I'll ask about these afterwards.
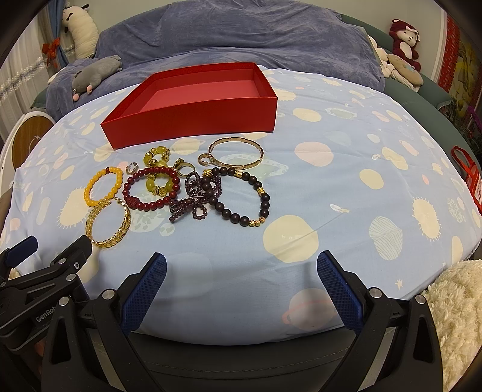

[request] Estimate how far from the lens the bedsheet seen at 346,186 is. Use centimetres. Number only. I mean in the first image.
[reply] 17.6
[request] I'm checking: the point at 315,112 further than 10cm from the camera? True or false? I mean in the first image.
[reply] true
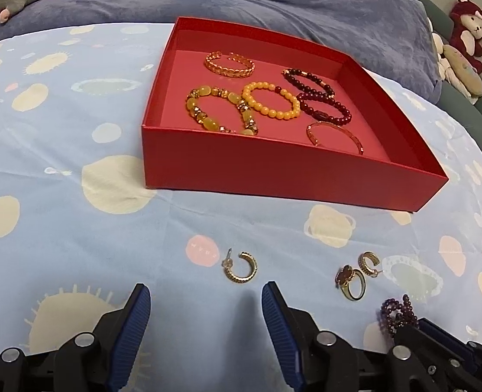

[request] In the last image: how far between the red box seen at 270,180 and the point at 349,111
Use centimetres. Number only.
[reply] 20.1
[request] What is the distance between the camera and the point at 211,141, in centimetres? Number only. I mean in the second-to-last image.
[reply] 21.9
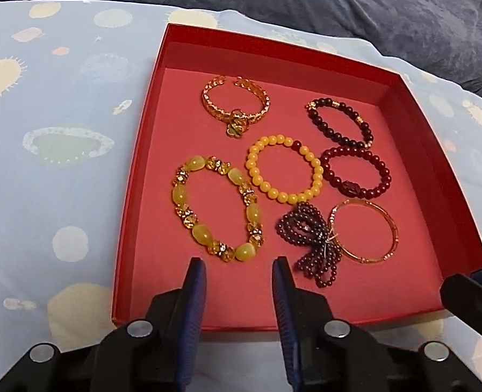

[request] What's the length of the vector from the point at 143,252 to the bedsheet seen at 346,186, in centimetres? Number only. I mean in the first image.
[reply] 20.6
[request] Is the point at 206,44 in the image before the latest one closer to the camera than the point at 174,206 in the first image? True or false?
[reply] false
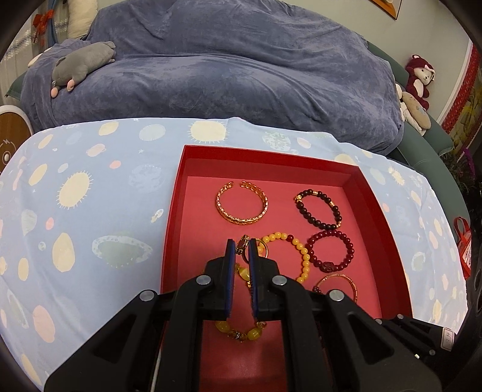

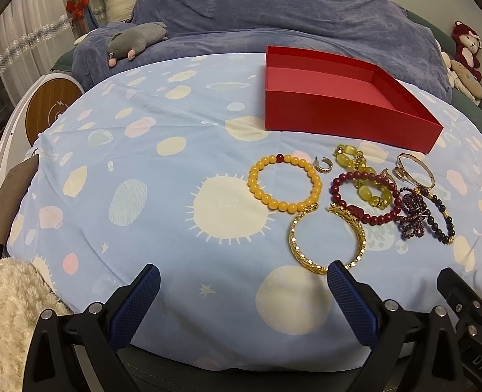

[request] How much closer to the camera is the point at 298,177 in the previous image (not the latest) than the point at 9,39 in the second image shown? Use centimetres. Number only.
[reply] 6.3
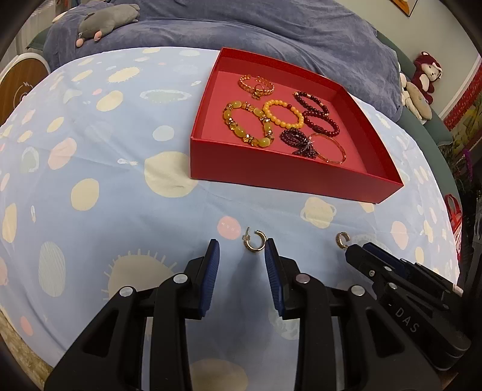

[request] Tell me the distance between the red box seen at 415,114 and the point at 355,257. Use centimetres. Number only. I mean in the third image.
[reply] 16.0
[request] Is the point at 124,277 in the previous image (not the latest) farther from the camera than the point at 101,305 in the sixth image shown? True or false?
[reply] true
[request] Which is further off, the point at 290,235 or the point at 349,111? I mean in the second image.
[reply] point at 349,111
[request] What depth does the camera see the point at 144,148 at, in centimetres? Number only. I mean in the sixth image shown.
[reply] 16.1
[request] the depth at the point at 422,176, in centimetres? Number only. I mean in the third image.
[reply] 26.6
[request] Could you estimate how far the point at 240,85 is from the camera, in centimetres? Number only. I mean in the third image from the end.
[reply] 62.0
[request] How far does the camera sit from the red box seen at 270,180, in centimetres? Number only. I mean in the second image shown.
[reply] 16.4
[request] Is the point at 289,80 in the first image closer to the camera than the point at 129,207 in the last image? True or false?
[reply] false
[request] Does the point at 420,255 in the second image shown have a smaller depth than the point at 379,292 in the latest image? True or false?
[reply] false
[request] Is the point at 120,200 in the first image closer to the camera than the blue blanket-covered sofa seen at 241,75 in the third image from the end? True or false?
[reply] true
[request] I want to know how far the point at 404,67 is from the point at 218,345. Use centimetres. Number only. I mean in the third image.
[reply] 44.3
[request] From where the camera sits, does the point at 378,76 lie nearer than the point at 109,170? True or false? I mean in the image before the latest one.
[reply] false
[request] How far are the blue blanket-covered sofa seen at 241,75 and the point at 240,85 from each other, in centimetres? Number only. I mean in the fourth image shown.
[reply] 5.8
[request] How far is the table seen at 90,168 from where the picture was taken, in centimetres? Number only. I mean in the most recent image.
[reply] 13.5
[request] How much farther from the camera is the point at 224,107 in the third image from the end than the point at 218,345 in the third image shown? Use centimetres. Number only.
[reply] 48.1
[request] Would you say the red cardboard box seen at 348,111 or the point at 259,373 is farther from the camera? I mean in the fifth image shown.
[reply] red cardboard box seen at 348,111
